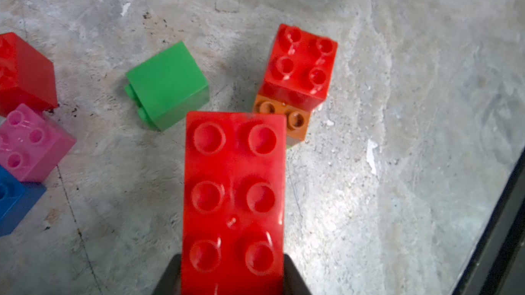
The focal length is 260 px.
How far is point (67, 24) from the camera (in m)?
0.186
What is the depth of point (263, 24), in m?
0.196
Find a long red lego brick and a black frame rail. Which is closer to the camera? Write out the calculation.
Long red lego brick: pixel (232, 199), depth ≈ 8.1 cm
Black frame rail: pixel (519, 219), depth ≈ 17.3 cm
Comparison: 8.1 < 17.3
Closer to the camera: long red lego brick
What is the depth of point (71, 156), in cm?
16.5
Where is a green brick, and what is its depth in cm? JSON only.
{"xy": [168, 85], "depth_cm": 14.6}
